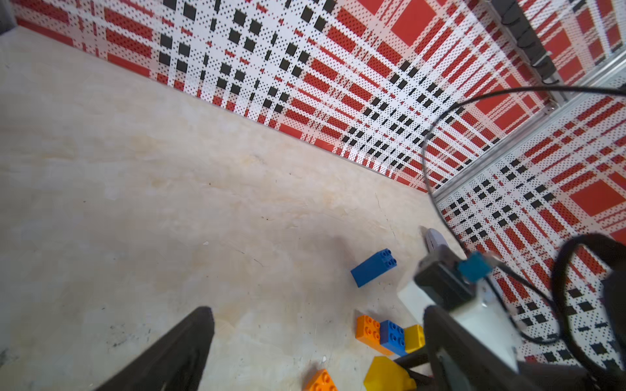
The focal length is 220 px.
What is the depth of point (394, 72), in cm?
54.3
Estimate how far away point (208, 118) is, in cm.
45.7
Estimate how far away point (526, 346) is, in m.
0.630
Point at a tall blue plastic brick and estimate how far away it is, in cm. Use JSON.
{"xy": [381, 261], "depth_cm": 37.0}
